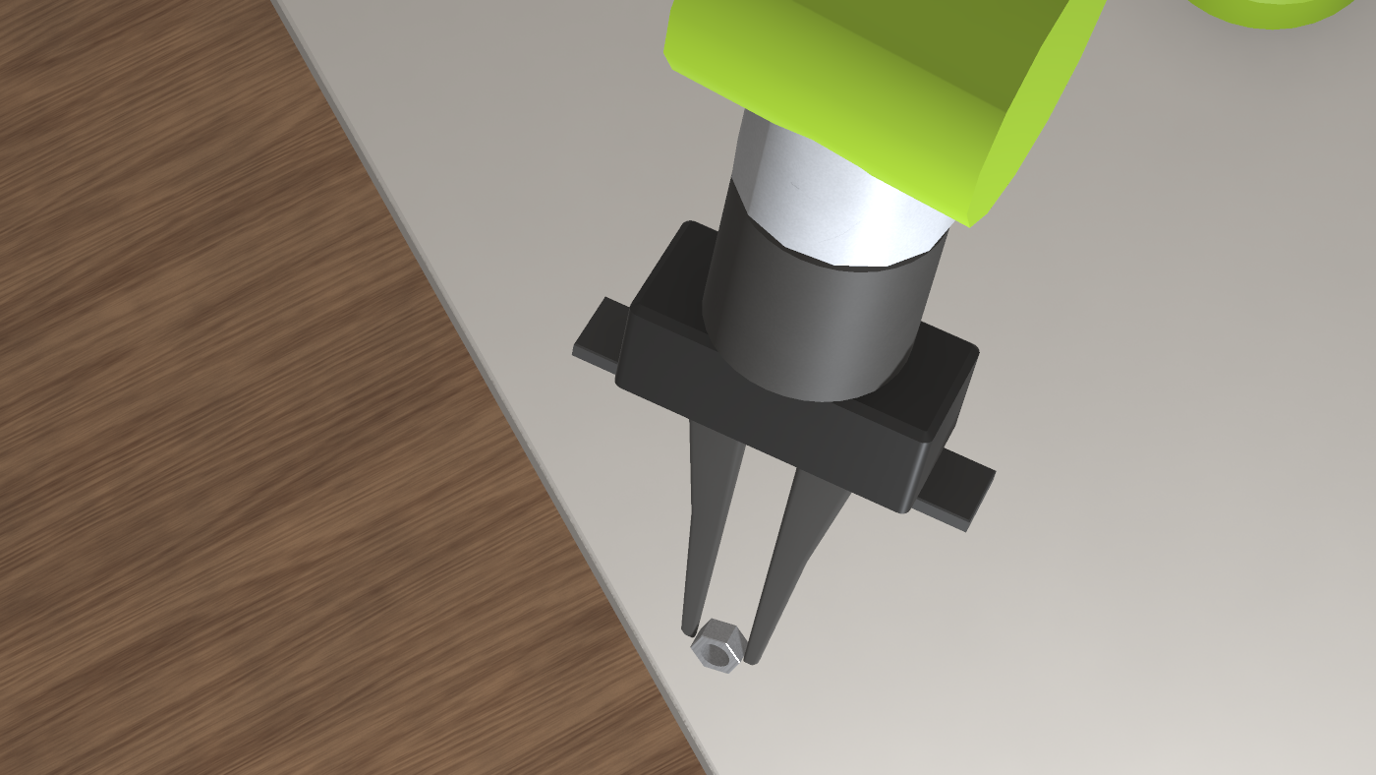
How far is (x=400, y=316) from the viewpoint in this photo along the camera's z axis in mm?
2224

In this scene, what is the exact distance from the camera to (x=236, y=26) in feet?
7.518

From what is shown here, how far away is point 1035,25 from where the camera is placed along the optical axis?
900 millimetres

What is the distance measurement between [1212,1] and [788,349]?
637 millimetres

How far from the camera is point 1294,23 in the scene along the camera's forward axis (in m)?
1.596

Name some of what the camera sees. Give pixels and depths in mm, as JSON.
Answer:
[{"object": "nut", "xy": [719, 645], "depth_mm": 1172}]

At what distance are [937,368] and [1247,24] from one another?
1.974 feet

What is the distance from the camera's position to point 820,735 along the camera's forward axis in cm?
150.1

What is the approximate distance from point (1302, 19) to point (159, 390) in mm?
885

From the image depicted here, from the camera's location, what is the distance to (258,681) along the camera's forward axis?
7.048ft

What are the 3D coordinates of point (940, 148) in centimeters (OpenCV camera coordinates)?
(6.6, -6.2, 91.3)

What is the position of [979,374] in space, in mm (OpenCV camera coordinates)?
(129, -6, 1553)

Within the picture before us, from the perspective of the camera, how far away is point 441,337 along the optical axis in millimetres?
2219

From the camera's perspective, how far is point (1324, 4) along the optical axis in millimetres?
1585

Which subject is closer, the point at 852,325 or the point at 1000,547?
the point at 852,325

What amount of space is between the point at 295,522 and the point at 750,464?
69.7 cm

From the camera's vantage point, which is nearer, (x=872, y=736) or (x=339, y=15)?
(x=872, y=736)

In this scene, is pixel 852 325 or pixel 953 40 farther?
pixel 852 325
